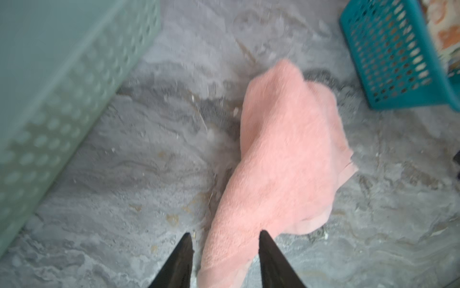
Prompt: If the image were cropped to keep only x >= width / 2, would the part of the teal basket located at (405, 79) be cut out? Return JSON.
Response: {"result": "no"}

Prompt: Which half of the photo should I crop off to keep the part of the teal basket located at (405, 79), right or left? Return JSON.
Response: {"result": "left"}

